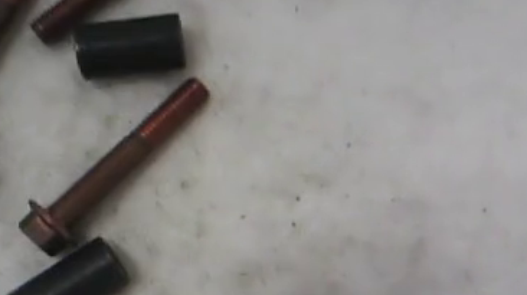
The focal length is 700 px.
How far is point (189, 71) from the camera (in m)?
0.239
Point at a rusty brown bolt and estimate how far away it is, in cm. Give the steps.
Location: (48, 228)
Edge pixels: (33, 242), (181, 85)
Size in pixels = √((181 - 33)² + (242 - 85)²) = 216 px
Real size ≈ 7.0 cm
Distance = focal length × real size / size in pixels = 700 × 7.0 / 216 = 22.7 cm
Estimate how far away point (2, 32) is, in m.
0.232
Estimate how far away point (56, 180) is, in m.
0.232
